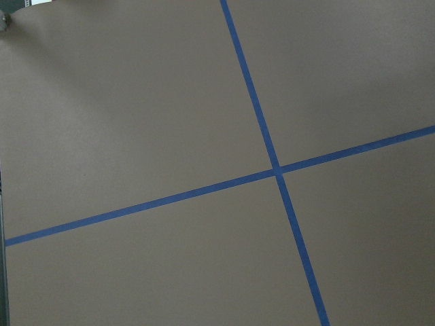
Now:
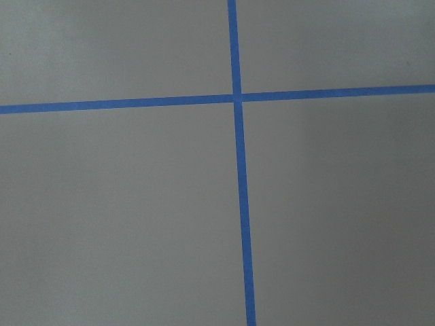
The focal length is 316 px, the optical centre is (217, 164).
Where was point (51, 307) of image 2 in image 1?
out of view
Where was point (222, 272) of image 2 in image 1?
out of view
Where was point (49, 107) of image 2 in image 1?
[123, 212]
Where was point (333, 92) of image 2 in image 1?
[359, 148]
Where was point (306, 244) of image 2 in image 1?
[373, 290]
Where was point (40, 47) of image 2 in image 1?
[107, 164]
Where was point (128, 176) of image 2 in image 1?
[199, 258]
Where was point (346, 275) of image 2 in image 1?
[418, 314]
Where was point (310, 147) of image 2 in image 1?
[352, 200]
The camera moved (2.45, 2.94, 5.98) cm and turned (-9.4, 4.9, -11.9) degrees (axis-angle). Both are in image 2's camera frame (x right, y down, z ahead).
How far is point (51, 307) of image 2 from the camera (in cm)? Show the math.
In image 1: out of view, so can't triangulate
Depth by eye ≈ 34.3 cm
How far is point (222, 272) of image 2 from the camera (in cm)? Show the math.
In image 1: out of view, so can't triangulate
Depth by eye ≈ 34.7 cm
